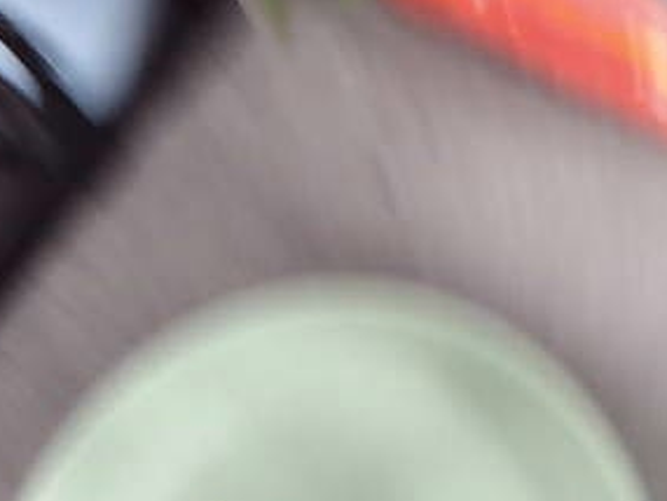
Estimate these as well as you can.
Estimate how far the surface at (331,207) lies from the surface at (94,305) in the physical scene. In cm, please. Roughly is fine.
About 9 cm

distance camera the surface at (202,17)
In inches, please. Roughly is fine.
About 16 in

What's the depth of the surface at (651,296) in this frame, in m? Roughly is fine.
About 0.31 m

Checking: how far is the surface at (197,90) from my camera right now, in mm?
About 401 mm

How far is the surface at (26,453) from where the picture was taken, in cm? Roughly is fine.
About 37 cm

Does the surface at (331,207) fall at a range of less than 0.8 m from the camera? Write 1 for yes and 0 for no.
1

